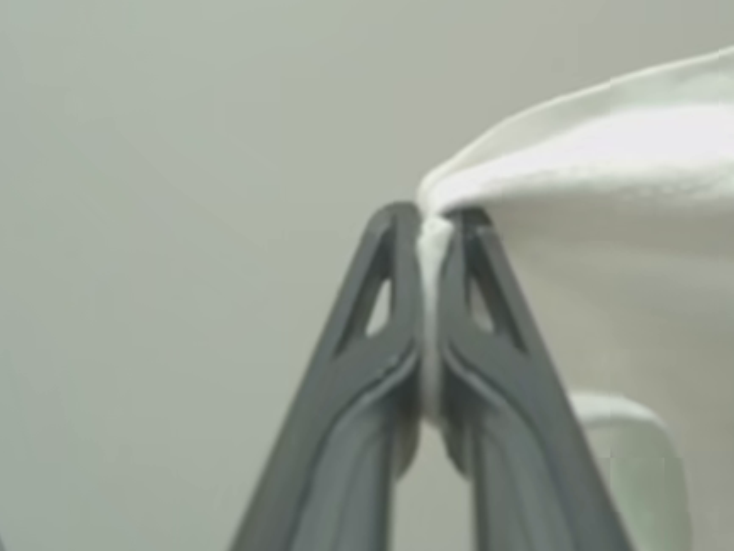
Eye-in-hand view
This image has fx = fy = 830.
(1) What's the camera depth reading for the point at x=60, y=163? Round it.
Solution: ~21 inches
(2) Depth reading at the point at x=377, y=385? Round it.
Solution: ~3 inches
(3) Quick one: depth of the point at x=114, y=407? Round it.
Solution: ~23 inches
(4) How far from the point at x=377, y=385 is the point at x=114, y=407? Round it.
Solution: ~22 inches
(5) How far into the scene is the point at x=292, y=197, counting from the camera? Round it.
Solution: ~22 inches
(6) Straight-line distance, the point at x=292, y=197 to the point at x=36, y=326? Round it.
Solution: ~8 inches
(7) Compute the depth of the point at x=309, y=209 in camera coordinates. Round it.
Solution: ~22 inches
(8) For this image, is the point at x=122, y=370 less than 40 inches away from the camera? Yes or no?
Solution: yes
